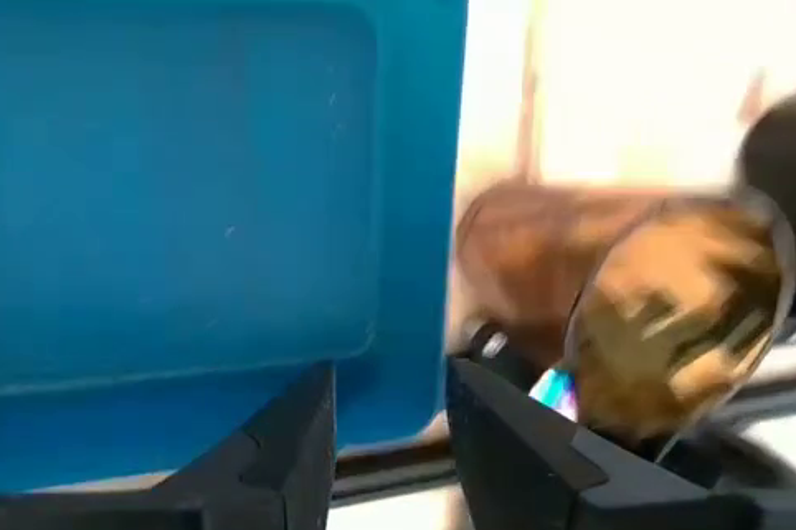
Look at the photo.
For the fingers to line up with the dark blue tray at (119, 202), the hand should shift 4.3 inches to the left.
The forward offset of the dark blue tray at (119, 202) from the gripper's fingertips along the tool axis is 5.3 inches.
